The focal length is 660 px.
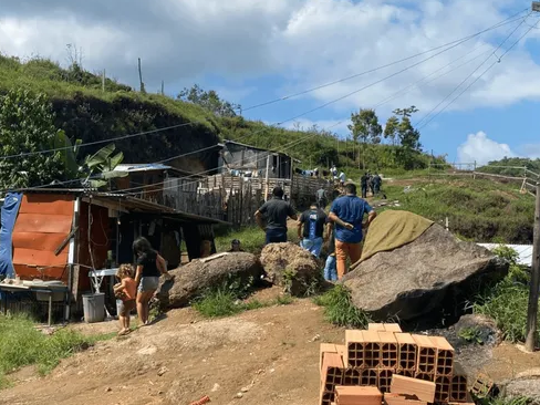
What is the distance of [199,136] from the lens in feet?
123

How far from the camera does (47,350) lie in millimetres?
10093

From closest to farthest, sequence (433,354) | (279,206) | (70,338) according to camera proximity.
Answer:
(433,354), (70,338), (279,206)

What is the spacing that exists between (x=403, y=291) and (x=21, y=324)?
762 cm

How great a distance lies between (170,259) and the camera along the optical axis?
16364mm

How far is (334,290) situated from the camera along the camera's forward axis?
927 centimetres

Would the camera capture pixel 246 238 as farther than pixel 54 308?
Yes

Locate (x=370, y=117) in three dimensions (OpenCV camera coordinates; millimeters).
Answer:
(8231, -6953, 54367)

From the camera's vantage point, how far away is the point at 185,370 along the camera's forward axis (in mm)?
8309

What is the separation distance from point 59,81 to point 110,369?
101 feet

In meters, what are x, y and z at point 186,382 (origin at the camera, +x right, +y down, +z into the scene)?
(-0.98, 2.11, 7.79)

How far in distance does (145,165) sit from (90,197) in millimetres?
12083

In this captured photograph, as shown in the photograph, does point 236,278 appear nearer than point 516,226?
Yes

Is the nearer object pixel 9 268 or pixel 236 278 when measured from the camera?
pixel 236 278

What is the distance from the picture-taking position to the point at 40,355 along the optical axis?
10.1 metres

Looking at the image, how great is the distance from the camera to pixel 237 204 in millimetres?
26438

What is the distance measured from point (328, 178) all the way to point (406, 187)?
5.52m

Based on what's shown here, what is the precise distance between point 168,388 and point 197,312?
284 cm

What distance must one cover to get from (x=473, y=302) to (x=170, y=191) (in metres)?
17.7

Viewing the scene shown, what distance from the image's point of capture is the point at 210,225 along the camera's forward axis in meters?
17.7

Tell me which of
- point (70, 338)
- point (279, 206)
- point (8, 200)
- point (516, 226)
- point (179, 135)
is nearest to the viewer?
point (70, 338)

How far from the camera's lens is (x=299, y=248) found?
11399 mm

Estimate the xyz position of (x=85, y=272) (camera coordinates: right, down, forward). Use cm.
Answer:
(-374, 143, 1359)
